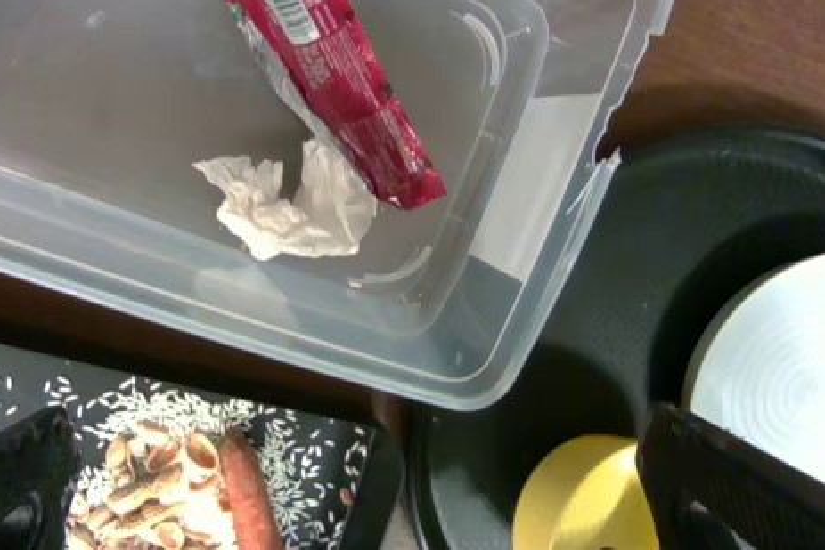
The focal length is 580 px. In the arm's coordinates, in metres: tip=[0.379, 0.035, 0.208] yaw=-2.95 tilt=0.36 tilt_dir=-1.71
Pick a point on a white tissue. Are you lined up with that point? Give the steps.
White tissue: pixel (316, 226)
Spot straight below the gripper: (315, 257)
Error right in the image ≈ 0.000 m
Error up in the image ≈ 0.015 m
Image right, in the arm's axes = (cos(yaw), sin(yaw)) = (cos(-2.95), sin(-2.95)) = (-0.982, -0.190)
Image up, in the arm's axes = (-sin(yaw), cos(yaw)) = (0.190, -0.982)
Move = error right · image right + error up · image up = 0.000 · (-0.982, -0.190) + 0.015 · (0.190, -0.982) = (0.003, -0.015) m
Target = tip + move = (0.379, 0.035) + (0.003, -0.015) = (0.382, 0.020) m
Distance to move = √(0.003² + (-0.015)²) = 0.015 m
Lined up (within 0.02 m)? 0.015 < 0.02, so yes
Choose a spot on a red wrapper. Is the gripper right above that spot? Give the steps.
Red wrapper: pixel (287, 0)
Spot straight below the gripper: (315, 257)
Error right in the image ≈ -0.012 m
Error up in the image ≈ 0.121 m
Image right, in the arm's axes = (cos(yaw), sin(yaw)) = (cos(-2.95), sin(-2.95)) = (-0.982, -0.190)
Image up, in the arm's axes = (-sin(yaw), cos(yaw)) = (0.190, -0.982)
Move = error right · image right + error up · image up = -0.012 · (-0.982, -0.190) + 0.121 · (0.190, -0.982) = (0.035, -0.117) m
Target = tip + move = (0.379, 0.035) + (0.035, -0.117) = (0.414, -0.082) m
Distance to move = √(0.035² + (-0.117)²) = 0.122 m
Lined up (within 0.02 m)? 0.122 ≥ 0.02, so no
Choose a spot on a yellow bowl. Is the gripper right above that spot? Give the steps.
Yellow bowl: pixel (581, 508)
Spot straight below the gripper: (315, 257)
Error right in the image ≈ 0.134 m
Error up in the image ≈ -0.129 m
Image right, in the arm's axes = (cos(yaw), sin(yaw)) = (cos(-2.95), sin(-2.95)) = (-0.982, -0.190)
Image up, in the arm's axes = (-sin(yaw), cos(yaw)) = (0.190, -0.982)
Move = error right · image right + error up · image up = 0.134 · (-0.982, -0.190) + (-0.129) · (0.190, -0.982) = (-0.156, 0.101) m
Target = tip + move = (0.379, 0.035) + (-0.156, 0.101) = (0.223, 0.136) m
Distance to move = √((-0.156)² + 0.101²) = 0.186 m
Lined up (within 0.02 m)? 0.186 ≥ 0.02, so no
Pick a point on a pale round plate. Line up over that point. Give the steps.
Pale round plate: pixel (811, 363)
Spot straight below the gripper: (315, 257)
Error right in the image ≈ 0.306 m
Error up in the image ≈ -0.076 m
Image right, in the arm's axes = (cos(yaw), sin(yaw)) = (cos(-2.95), sin(-2.95)) = (-0.982, -0.190)
Image up, in the arm's axes = (-sin(yaw), cos(yaw)) = (0.190, -0.982)
Move = error right · image right + error up · image up = 0.306 · (-0.982, -0.190) + (-0.076) · (0.190, -0.982) = (-0.315, 0.016) m
Target = tip + move = (0.379, 0.035) + (-0.315, 0.016) = (0.064, 0.051) m
Distance to move = √((-0.315)² + 0.016²) = 0.315 m
Lined up before moving (within 0.02 m)? 0.315 ≥ 0.02, so no
